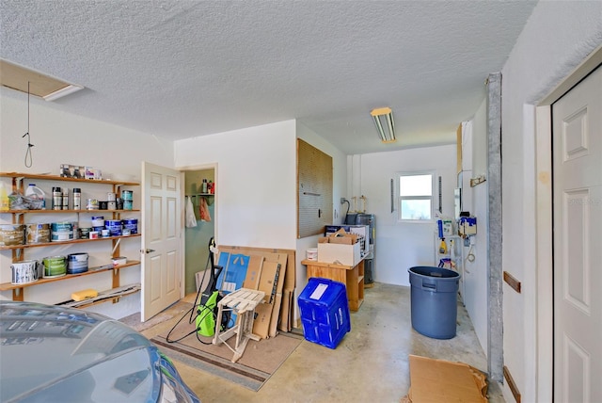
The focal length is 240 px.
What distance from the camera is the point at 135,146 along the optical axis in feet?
11.2

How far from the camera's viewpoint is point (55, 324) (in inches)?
35.6

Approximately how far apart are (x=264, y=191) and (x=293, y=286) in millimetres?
1284

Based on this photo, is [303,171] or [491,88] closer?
[491,88]

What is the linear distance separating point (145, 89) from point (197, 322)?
8.12ft

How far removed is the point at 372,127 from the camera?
3.36m

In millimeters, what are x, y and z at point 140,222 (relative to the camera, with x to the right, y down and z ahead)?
(-2244, 296, 3359)

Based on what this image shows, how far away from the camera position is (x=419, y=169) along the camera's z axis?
4.43 meters

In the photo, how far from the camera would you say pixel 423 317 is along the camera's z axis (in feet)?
8.93

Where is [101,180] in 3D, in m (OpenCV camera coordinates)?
(-2.41, -0.26, 2.90)

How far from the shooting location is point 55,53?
1.67m

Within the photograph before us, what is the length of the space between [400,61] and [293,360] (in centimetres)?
276

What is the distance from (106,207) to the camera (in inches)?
117

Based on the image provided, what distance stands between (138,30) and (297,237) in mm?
2382

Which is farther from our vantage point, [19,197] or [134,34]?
[19,197]

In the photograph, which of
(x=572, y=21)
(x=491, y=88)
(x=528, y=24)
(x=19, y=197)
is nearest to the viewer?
(x=572, y=21)

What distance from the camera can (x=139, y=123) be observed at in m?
3.14

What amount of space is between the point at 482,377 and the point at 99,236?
4085 mm

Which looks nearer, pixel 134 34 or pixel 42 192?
pixel 134 34

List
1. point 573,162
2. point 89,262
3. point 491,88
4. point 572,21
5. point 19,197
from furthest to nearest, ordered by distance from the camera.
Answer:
point 89,262 → point 19,197 → point 491,88 → point 573,162 → point 572,21

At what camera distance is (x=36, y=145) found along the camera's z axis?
2.52 meters

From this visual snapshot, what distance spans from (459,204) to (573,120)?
223cm

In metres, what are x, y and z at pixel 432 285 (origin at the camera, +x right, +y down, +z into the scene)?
(1.44, 0.93, 2.64)
